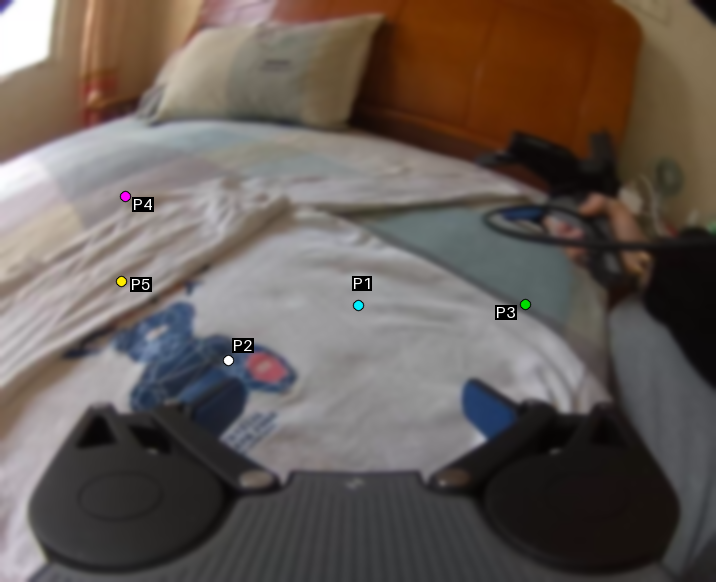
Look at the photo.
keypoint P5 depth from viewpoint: 22.7 cm
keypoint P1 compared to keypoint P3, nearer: Keypoint P1
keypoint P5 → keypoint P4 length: 20.7 cm
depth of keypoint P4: 35.1 cm
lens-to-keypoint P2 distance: 19.3 cm
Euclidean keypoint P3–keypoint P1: 16.5 cm
